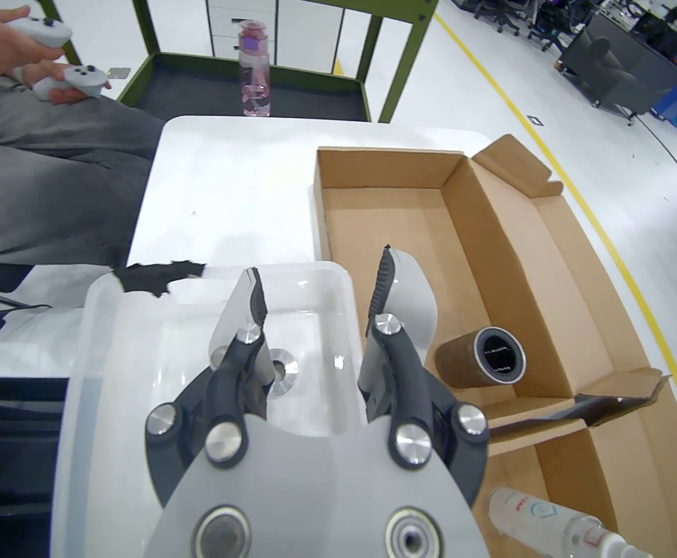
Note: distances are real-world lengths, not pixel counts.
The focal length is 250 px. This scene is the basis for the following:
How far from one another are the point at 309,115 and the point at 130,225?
0.553 m

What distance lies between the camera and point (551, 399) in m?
0.229

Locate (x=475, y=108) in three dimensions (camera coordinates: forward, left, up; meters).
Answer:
(1.730, -1.063, 1.164)

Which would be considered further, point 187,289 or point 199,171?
point 199,171

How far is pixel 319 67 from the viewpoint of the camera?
1598 mm

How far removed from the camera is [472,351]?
0.731 ft

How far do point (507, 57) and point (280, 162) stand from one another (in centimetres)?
342.2

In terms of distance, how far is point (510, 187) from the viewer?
38.9cm

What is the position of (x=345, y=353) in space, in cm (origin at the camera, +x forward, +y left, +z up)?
(20.2, -1.4, -6.7)

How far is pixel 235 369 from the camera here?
7.6cm

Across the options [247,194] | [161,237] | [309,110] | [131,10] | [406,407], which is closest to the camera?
[406,407]

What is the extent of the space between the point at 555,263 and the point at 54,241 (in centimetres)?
78.1

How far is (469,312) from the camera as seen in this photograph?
31.2cm

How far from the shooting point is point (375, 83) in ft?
5.604

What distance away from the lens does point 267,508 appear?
4.7 centimetres

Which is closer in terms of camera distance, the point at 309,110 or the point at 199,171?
the point at 199,171

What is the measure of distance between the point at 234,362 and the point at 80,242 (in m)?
0.521

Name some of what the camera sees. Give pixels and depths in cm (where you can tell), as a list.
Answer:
- see-through plastic tub [88, 344]
- short dark metal tube [479, 360]: 21.6 cm
- small round shiny metal disc [280, 369]
